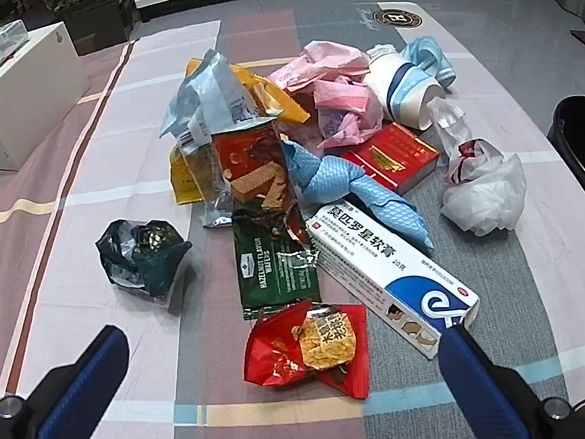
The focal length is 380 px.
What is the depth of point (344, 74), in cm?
31.9
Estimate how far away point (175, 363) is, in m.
0.241
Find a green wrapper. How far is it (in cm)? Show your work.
Position in the image: (277, 267)
Endpoints: (236, 268), (313, 256)
Size in pixels = sqrt((313 - 236)**2 + (268 - 256)**2) = 78 px
Actual size ~ 5.2 cm
Distance from the camera = focal length * actual size / size in pixels = 380 * 5.2 / 78 = 25.3 cm
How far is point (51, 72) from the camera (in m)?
0.404
